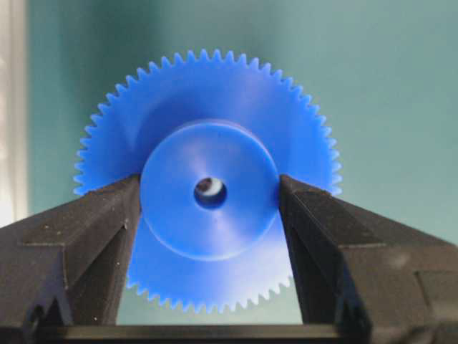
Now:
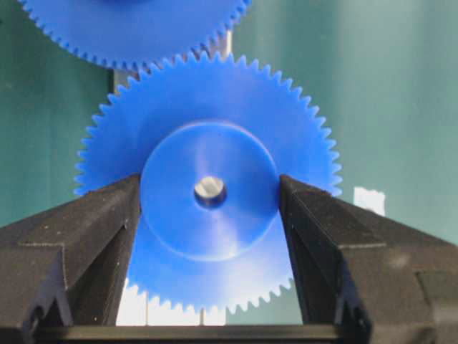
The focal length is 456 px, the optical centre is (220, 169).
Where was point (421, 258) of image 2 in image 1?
on the gripper
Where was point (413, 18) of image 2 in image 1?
out of view
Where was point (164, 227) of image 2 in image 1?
moved
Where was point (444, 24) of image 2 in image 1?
out of view
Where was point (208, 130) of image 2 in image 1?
moved
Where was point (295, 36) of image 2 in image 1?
out of view
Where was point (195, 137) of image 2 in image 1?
moved
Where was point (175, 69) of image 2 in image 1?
moved
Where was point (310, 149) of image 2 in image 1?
moved
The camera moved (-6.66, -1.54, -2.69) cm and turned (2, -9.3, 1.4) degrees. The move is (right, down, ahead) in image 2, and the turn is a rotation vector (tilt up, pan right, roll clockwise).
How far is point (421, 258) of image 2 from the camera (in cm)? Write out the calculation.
Same point in image 1: it moves with the camera, so can't triangulate
Depth ≈ 8.1 cm
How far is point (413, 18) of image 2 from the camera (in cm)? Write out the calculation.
Same point in image 1: out of view, so can't triangulate
Depth ≈ 22.5 cm
